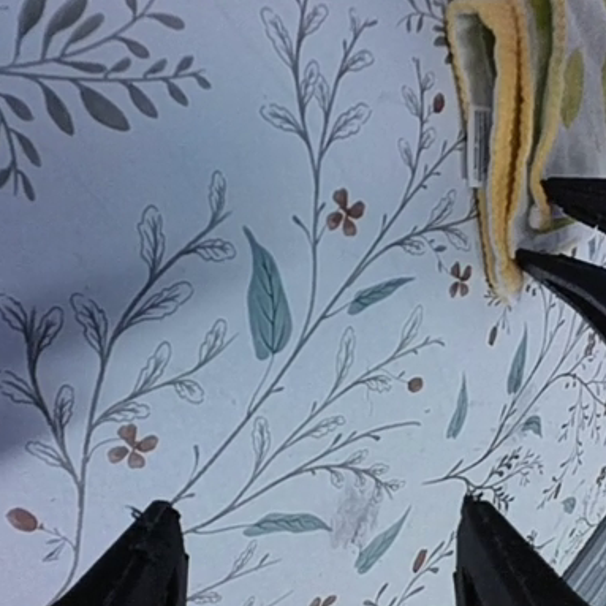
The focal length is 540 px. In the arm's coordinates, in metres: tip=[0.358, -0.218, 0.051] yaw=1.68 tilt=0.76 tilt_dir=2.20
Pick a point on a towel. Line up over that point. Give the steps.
Towel: pixel (562, 65)
Spot straight below the gripper: (199, 442)
Gap right in the image ≈ 0.137 m
Gap up in the image ≈ 0.115 m
Image right, in the arm's axes = (cos(yaw), sin(yaw)) = (cos(1.68), sin(1.68)) = (-0.109, 0.994)
Image up, in the arm's axes = (-sin(yaw), cos(yaw)) = (-0.994, -0.109)
Move = gap right · image right + gap up · image up = 0.137 · (-0.109, 0.994) + 0.115 · (-0.994, -0.109) = (-0.129, 0.124) m
New position = tip + move = (0.358, -0.218) + (-0.129, 0.124) = (0.229, -0.094) m
Length of the move = √((-0.129)² + 0.124²) = 0.179 m
Lined up to begin with (within 0.02 m)? 0.179 ≥ 0.02, so no
